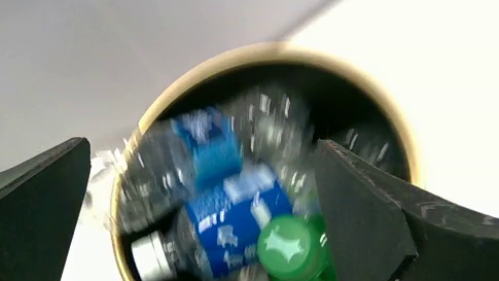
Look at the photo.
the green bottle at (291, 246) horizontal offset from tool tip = Right 1.7 inches.
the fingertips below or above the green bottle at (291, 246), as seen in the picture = Above.
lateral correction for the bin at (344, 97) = Right.
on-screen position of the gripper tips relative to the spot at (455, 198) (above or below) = Above.
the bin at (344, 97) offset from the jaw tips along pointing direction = 4.8 inches.
